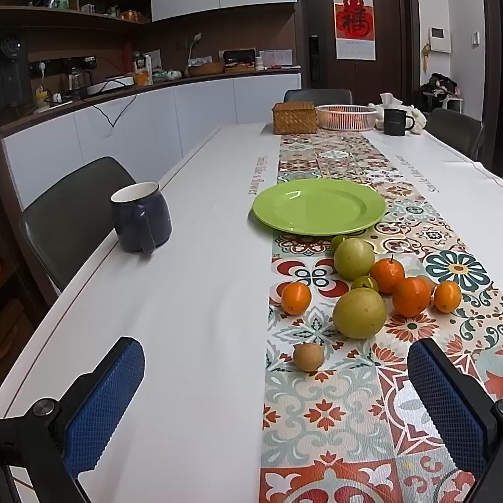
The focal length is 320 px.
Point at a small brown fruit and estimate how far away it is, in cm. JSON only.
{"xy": [308, 356], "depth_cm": 25.4}
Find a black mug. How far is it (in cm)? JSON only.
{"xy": [396, 121], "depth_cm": 102.3}
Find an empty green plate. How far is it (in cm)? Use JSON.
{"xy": [319, 205], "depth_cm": 53.6}
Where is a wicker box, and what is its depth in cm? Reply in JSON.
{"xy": [294, 117], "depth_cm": 106.2}
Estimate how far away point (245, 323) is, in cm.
32.0
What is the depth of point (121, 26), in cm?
158.0
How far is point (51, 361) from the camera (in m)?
0.269
